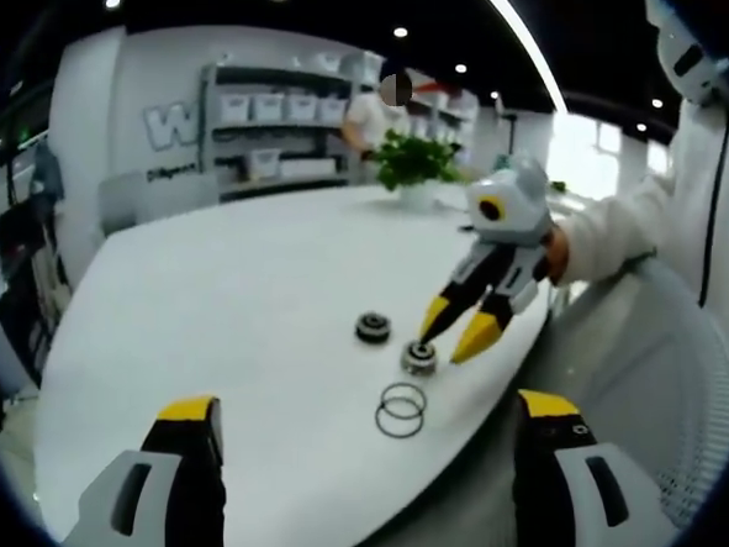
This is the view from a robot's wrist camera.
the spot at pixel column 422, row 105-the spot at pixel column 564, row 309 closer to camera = spot at pixel column 564, row 309
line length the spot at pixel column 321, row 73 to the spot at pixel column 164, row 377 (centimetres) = 259.1
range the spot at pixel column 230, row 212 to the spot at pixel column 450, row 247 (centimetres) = 77.5
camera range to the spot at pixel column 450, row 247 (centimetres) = 62.1
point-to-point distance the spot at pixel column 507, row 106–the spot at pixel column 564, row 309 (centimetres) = 550.4
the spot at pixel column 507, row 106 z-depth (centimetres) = 385.7
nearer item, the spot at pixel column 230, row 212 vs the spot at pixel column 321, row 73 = spot at pixel column 230, row 212
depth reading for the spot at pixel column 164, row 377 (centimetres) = 21.3
